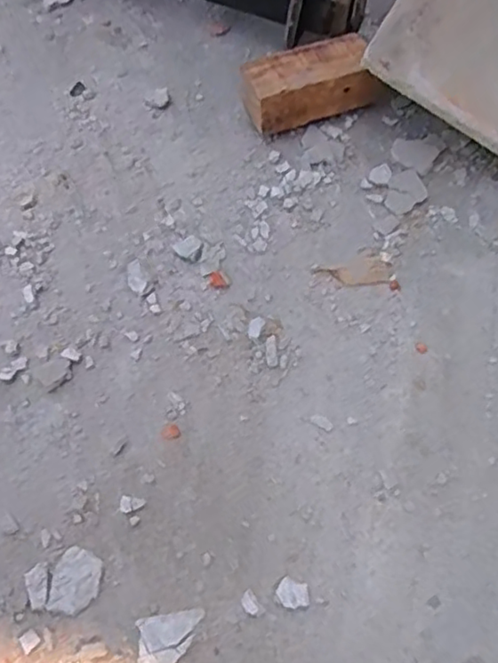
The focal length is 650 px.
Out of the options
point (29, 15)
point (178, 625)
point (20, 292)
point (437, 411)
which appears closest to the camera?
point (178, 625)

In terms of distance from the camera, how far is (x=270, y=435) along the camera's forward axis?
1.452 feet

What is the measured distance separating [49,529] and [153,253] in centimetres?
21.4

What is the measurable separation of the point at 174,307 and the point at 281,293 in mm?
81

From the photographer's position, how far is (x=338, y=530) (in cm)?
41.4

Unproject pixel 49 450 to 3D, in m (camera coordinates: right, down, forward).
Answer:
(-0.138, 0.082, 0.445)

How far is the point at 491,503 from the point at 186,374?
0.221m

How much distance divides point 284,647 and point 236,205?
320 millimetres

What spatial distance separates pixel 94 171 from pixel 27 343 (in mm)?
160

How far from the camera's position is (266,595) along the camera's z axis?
0.398 metres

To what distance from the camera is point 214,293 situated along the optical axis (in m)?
0.489

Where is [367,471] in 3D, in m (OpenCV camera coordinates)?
(0.079, 0.093, 0.428)

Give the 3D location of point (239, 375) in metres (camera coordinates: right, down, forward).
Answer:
(-0.007, 0.031, 0.461)

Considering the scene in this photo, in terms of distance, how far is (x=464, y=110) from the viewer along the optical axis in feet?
1.499

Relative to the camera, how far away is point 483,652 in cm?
38.0

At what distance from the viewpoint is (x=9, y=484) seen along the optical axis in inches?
17.17

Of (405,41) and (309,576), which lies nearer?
(309,576)

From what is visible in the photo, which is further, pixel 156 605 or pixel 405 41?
pixel 405 41

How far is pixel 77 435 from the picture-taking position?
44.8cm

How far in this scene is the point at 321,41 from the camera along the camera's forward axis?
53.2 centimetres

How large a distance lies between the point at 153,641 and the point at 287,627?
0.082 meters

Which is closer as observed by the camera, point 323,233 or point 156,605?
point 156,605

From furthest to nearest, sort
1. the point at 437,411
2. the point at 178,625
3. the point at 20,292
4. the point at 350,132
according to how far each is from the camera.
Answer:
the point at 350,132 → the point at 20,292 → the point at 437,411 → the point at 178,625
